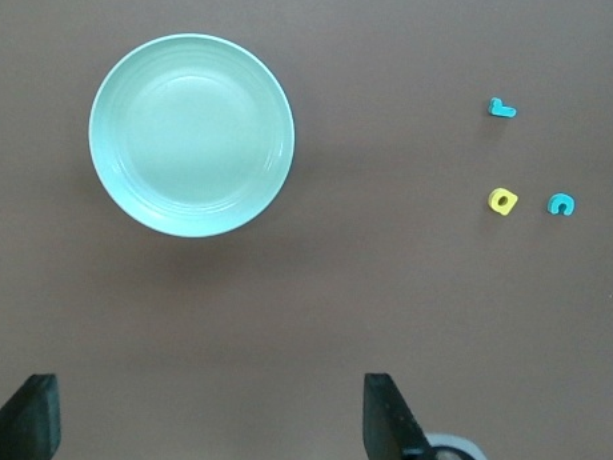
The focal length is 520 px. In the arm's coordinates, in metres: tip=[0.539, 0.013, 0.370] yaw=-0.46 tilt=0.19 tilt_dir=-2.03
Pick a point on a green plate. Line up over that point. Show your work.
Green plate: at (192, 135)
Where the gripper would land: (234, 150)
Offset right in the picture ~ -0.042 m
Offset up in the picture ~ 0.016 m
Picture right, in the arm's axes = (cos(yaw), sin(yaw)) = (cos(-0.46), sin(-0.46)) = (0.896, -0.444)
Picture up, in the arm's axes = (-sin(yaw), cos(yaw)) = (0.444, 0.896)
Move = offset right * picture right + offset up * picture up = -0.042 * (0.896, -0.444) + 0.016 * (0.444, 0.896) = (-0.031, 0.033) m
Target = tip + move = (0.539, 0.013) + (-0.031, 0.033) = (0.508, 0.046) m
Distance to move = sqrt((-0.031)**2 + 0.033**2) = 0.045 m
Lined up before moving (within 0.02 m)? 0.045 >= 0.02, so no
